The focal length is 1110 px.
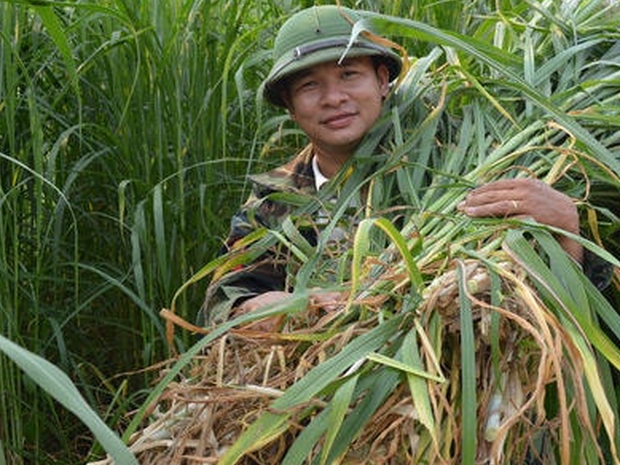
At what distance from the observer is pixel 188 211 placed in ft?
7.35

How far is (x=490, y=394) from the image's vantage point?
1169 mm

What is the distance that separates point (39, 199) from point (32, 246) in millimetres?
182

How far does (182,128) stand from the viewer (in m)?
2.20

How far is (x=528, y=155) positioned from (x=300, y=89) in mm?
427

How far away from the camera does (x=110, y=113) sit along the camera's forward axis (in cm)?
224

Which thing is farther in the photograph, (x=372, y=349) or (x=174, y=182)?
(x=174, y=182)

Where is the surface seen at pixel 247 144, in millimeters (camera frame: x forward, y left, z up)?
(2434, 134, 192)

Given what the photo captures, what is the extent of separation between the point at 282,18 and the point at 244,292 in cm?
80

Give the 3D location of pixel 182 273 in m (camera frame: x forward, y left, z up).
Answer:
(2.20, 0.25, -0.08)

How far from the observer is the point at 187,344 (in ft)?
7.16

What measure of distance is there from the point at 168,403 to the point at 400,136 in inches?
22.8

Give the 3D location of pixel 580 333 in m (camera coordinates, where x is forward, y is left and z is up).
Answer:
(1.19, -0.29, -0.11)

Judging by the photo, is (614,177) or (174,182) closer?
(614,177)

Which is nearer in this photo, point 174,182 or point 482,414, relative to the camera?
point 482,414

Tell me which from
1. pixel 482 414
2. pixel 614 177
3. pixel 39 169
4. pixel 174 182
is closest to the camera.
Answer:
pixel 482 414

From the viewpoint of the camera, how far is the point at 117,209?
2238 mm

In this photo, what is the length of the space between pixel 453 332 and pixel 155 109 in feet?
3.59

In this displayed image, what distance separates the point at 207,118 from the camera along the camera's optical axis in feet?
7.42

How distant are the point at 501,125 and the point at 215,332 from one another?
693mm

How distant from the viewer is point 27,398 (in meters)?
2.15

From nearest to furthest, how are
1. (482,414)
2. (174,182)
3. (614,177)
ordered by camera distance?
(482,414), (614,177), (174,182)

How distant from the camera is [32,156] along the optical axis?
7.05 ft
